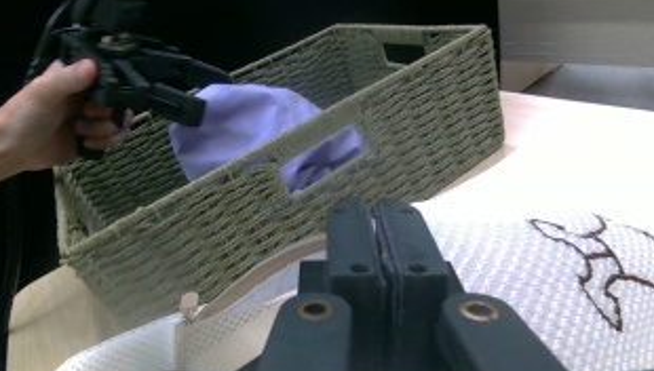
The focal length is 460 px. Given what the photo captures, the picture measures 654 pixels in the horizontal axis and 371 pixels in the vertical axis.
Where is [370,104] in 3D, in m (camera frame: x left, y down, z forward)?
(-0.034, -0.063, 0.363)

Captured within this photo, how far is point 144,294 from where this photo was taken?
1.019 ft

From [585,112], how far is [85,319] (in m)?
0.519

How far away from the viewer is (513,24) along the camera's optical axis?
156.4 cm

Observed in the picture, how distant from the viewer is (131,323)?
1.019 ft

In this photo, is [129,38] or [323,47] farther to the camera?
[323,47]

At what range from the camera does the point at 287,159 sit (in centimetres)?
34.0

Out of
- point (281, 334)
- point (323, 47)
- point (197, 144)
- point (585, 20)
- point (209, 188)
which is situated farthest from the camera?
point (585, 20)

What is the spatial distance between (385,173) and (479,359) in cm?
32.6

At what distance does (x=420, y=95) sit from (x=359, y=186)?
0.092 meters

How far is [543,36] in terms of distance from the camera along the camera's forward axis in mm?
1502

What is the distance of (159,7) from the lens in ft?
3.164

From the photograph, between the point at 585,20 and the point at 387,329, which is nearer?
the point at 387,329

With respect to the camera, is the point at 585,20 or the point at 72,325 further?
the point at 585,20

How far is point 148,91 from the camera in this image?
1.173 feet

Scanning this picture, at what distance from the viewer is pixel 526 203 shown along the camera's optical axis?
0.359m

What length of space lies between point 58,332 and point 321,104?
1.324 feet

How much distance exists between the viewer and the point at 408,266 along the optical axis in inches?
3.25

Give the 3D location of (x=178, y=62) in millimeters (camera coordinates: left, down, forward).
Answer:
(138, -114, 432)

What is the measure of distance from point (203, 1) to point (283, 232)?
808 millimetres

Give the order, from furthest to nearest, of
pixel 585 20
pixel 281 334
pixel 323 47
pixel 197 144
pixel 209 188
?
pixel 585 20 > pixel 323 47 > pixel 197 144 > pixel 209 188 > pixel 281 334

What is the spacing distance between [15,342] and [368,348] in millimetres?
481

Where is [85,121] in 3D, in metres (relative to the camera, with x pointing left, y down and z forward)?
(0.206, -0.055, 0.393)
